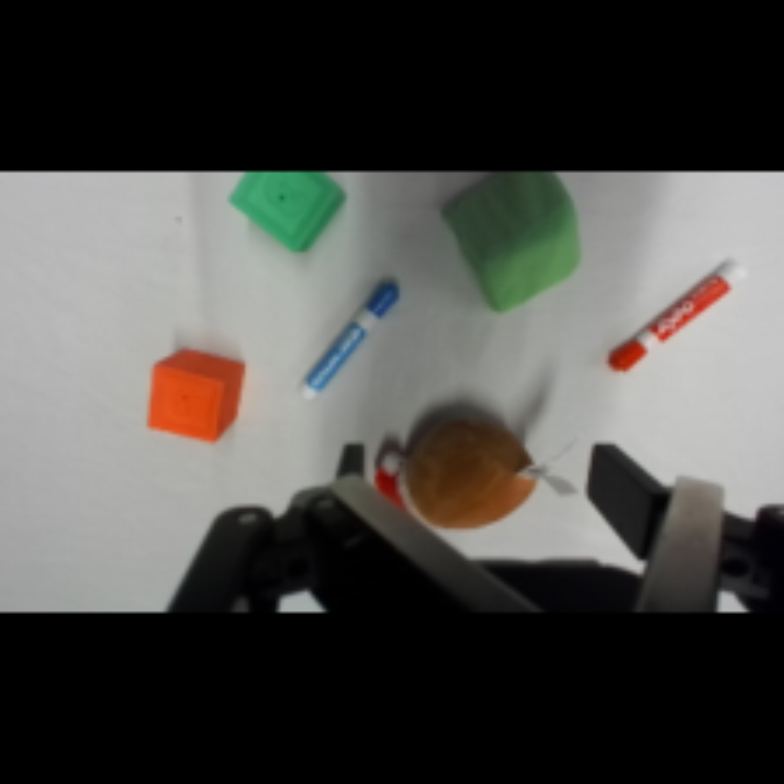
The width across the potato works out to 0.101 metres.
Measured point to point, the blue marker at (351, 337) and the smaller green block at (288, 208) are 0.108 metres apart.
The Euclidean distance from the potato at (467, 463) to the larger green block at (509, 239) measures 0.174 metres.
